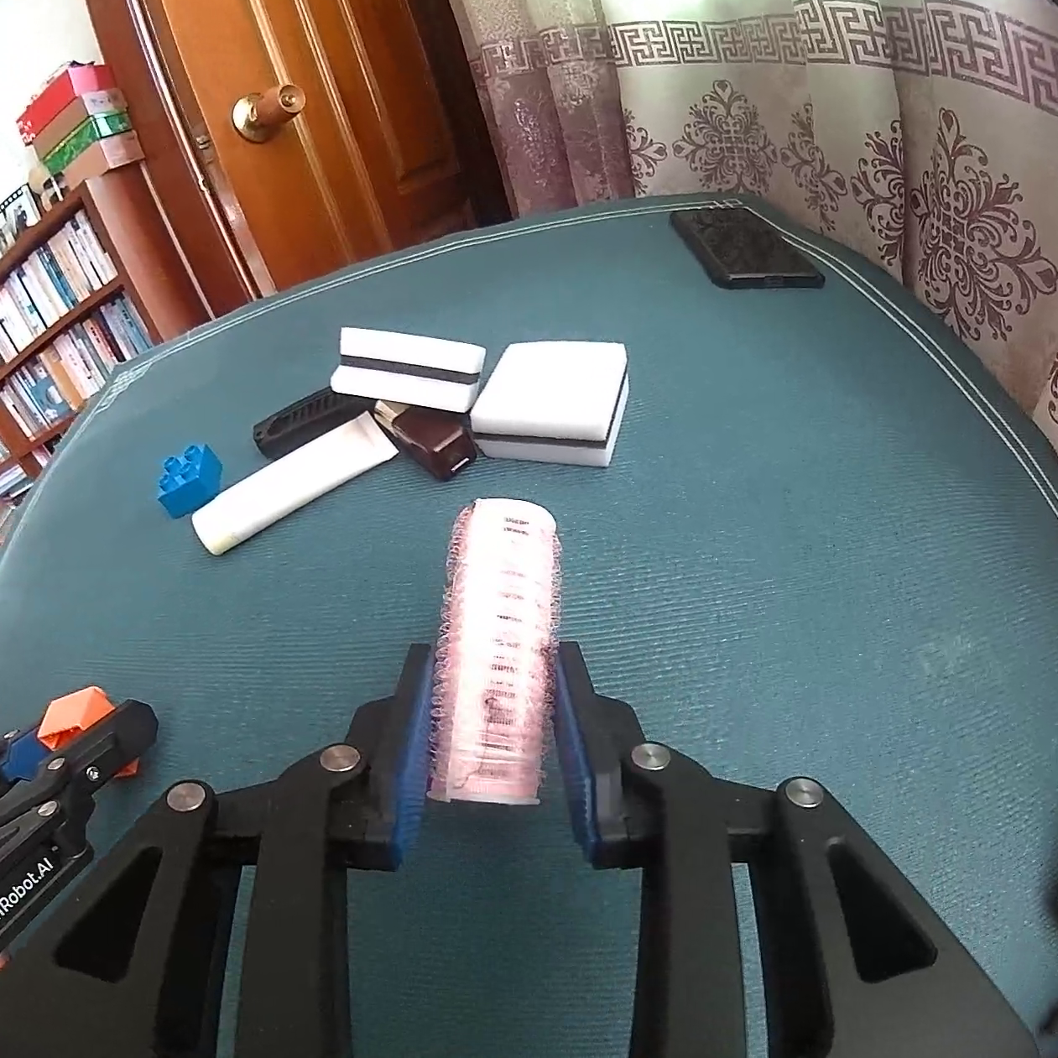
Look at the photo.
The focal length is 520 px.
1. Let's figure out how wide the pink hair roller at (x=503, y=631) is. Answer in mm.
26 mm
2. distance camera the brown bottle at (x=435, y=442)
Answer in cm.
21 cm
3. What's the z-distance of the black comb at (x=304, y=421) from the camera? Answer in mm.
248 mm
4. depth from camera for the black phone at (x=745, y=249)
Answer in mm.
291 mm
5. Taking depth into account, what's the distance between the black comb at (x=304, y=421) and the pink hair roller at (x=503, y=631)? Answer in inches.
7 in
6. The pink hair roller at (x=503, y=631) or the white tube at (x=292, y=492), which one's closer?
the pink hair roller
